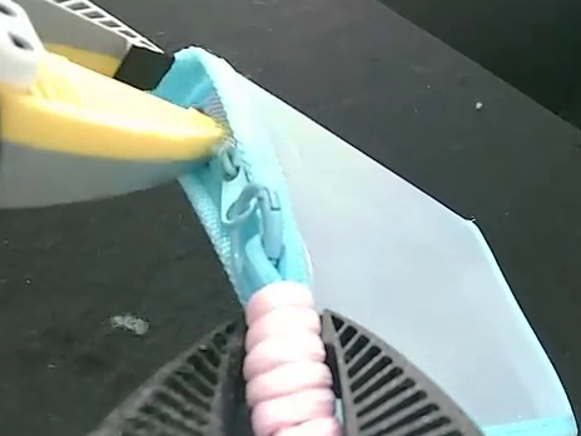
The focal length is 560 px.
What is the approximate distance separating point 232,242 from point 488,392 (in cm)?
14.5

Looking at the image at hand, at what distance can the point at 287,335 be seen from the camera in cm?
11.9

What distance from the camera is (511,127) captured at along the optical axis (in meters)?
0.39

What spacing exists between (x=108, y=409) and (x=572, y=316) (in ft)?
0.75

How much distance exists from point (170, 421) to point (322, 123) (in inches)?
11.42

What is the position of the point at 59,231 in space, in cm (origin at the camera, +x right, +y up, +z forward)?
(-11.3, -0.7, 29.1)

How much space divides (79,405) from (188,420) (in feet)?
0.51

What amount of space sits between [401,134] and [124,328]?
21.2cm

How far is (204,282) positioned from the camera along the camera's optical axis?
278mm

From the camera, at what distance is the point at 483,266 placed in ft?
0.92

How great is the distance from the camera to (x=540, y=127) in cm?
39.3

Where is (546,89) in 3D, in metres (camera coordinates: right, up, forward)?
(0.306, 0.154, 0.661)

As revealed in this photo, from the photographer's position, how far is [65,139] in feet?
0.39

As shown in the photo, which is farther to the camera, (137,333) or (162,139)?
(137,333)

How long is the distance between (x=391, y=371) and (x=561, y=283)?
233mm

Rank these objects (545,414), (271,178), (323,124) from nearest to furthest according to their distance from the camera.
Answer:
(271,178) < (545,414) < (323,124)

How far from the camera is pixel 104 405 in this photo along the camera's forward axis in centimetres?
23.3

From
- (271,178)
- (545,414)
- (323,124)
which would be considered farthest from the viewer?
(323,124)

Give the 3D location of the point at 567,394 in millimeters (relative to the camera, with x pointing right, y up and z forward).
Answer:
(131, -83, 255)

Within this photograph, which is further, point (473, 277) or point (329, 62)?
point (329, 62)

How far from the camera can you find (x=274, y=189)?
15.2 centimetres

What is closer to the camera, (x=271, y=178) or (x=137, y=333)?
(x=271, y=178)

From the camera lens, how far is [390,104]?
15.35 inches
